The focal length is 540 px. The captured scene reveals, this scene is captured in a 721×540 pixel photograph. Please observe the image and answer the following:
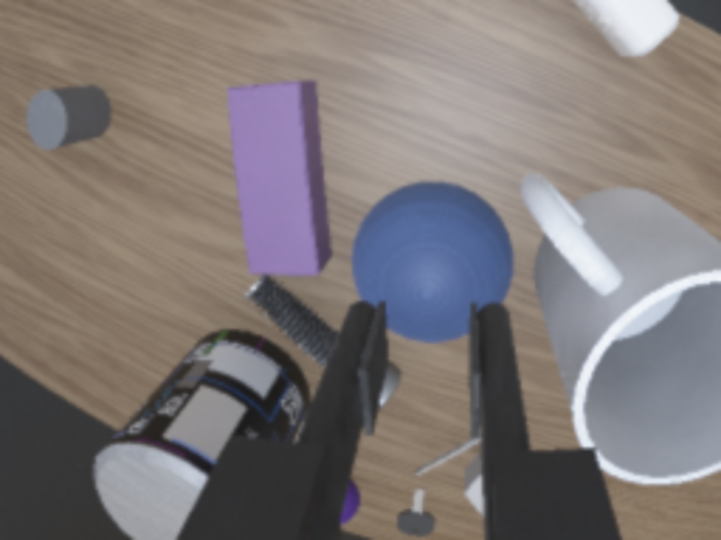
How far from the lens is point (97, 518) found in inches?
15.88

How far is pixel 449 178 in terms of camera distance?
0.792 feet

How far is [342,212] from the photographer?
0.257 meters

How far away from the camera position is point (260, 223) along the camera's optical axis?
0.238 meters

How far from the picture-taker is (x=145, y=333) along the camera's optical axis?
309mm

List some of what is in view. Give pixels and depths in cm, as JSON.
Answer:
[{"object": "can", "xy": [195, 428], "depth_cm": 21.1}, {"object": "bolt", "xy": [305, 327], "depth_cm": 25.9}, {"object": "block", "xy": [280, 178], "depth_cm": 22.9}, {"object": "ball", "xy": [432, 260], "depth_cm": 18.9}, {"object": "mug", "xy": [671, 358], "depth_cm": 21.6}, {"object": "key", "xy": [415, 518], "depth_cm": 32.2}]

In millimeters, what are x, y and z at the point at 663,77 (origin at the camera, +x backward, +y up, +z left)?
(-205, 84, -135)

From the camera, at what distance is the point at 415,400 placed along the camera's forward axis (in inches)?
11.40

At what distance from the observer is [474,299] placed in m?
0.194

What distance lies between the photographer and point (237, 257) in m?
0.277
